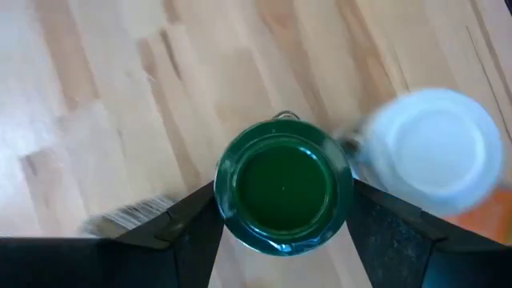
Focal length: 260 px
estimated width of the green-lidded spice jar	0.043 m.
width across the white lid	0.045 m.
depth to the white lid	0.093 m.
